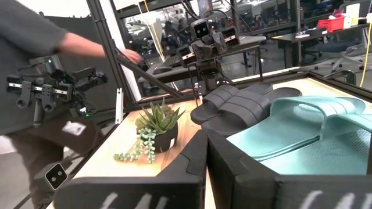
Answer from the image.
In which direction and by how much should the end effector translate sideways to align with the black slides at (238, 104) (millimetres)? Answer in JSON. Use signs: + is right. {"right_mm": 85}
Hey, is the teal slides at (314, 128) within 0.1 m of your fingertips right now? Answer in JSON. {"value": false}
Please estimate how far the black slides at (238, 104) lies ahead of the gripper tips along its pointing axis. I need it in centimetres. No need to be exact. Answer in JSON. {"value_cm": 25}
